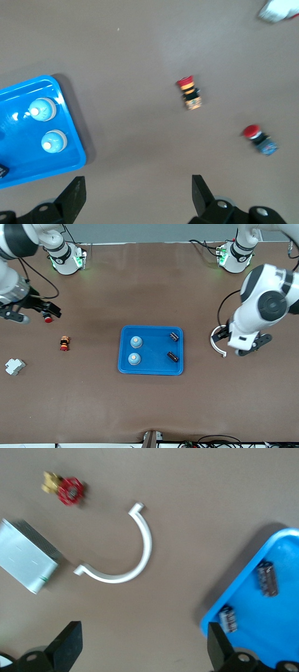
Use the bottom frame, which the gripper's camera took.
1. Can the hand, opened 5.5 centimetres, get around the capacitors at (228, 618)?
Yes.
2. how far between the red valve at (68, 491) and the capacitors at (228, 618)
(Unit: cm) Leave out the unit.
38.1
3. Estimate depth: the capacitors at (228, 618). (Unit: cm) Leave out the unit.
41.2
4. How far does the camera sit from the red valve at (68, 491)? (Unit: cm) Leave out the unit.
37.7
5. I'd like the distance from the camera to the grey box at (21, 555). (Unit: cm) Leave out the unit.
42.9
